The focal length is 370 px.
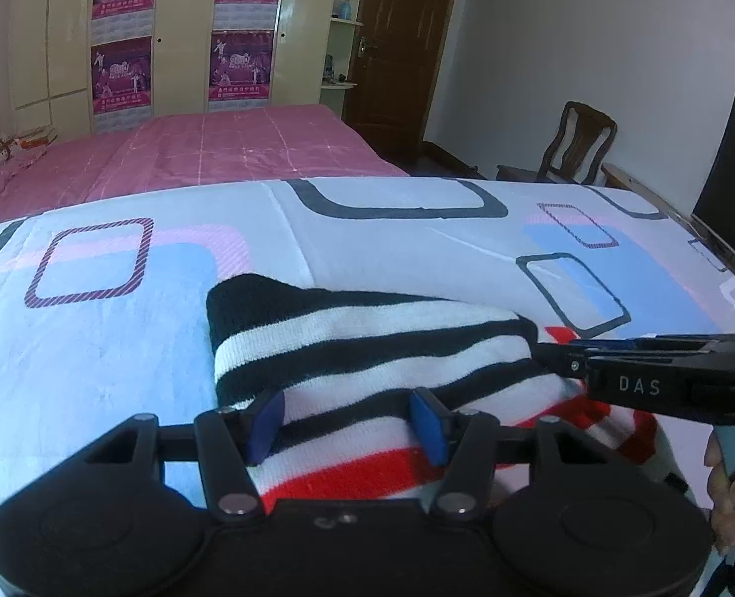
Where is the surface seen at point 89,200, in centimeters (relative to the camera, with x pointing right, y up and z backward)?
(-74.6, 27.3, -76.7)

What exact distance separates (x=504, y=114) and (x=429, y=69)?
0.88m

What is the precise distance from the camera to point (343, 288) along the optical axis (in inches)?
10.02

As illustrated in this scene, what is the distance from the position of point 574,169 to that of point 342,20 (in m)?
1.77

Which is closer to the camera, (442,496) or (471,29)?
(442,496)

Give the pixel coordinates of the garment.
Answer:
(371,339)

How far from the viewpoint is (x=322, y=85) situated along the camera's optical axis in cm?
221.2

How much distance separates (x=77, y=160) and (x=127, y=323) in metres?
1.39

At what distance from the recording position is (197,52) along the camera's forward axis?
5.286ft

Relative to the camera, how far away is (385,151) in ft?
9.37

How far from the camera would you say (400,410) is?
0.456ft

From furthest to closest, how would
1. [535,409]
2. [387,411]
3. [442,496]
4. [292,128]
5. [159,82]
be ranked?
[159,82] → [292,128] → [535,409] → [387,411] → [442,496]

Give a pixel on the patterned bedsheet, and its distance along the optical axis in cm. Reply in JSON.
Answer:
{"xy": [108, 345], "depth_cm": 17.7}

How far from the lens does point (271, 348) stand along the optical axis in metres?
0.15

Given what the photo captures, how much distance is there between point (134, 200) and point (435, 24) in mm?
3168

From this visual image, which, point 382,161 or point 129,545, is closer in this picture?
point 129,545

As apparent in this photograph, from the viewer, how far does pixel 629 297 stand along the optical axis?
1.073ft

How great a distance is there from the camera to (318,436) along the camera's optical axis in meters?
0.12

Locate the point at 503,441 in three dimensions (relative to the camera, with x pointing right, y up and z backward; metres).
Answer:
(0.037, -0.038, -0.090)
